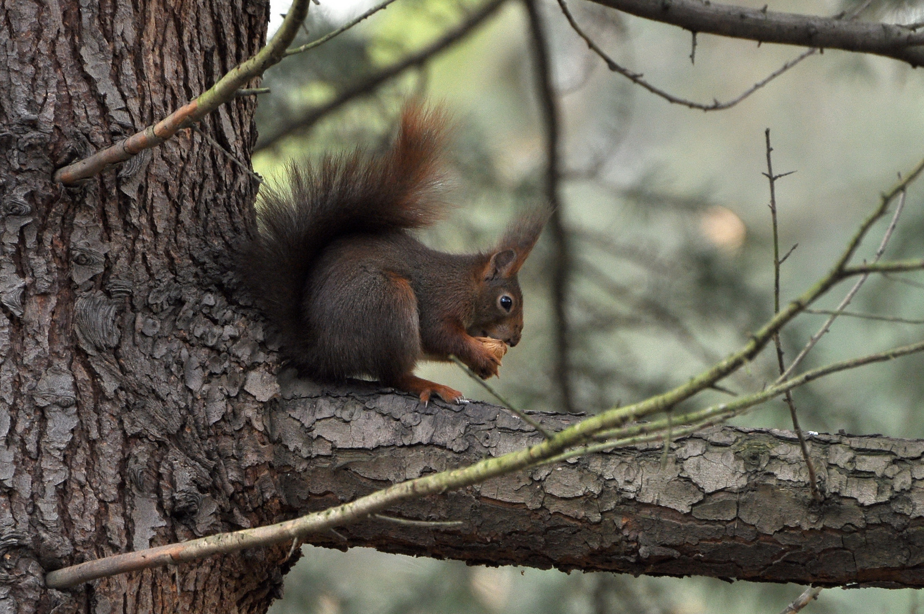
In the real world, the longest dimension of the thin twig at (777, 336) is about 23.5 cm.
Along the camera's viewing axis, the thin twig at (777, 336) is 77.9 cm out.
